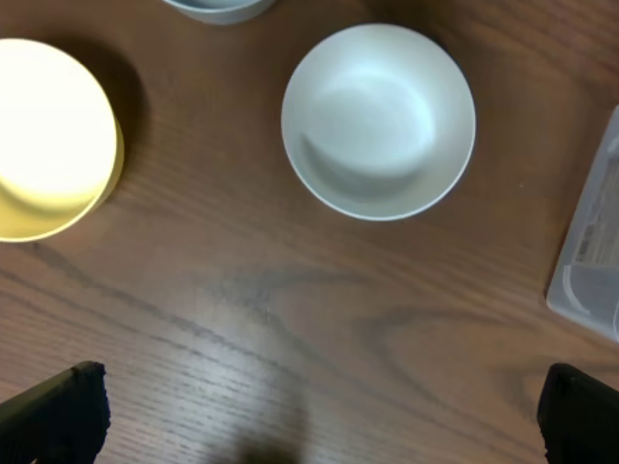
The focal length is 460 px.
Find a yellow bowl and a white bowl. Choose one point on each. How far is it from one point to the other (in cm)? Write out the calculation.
Yellow bowl: pixel (14, 136), depth ≈ 30.4 cm
White bowl: pixel (377, 120), depth ≈ 32.0 cm
Difference in the image plane ≈ 24.8 cm
Depth difference = 32.0 - 30.4 = 1.6 cm
Total distance = sqrt(difference in the image plane^2 + depth difference^2) = sqrt(24.8^2 + 1.6^2) = 24.9 cm
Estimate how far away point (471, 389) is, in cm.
32.7
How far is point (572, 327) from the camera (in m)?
0.331
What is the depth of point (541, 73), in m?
0.330
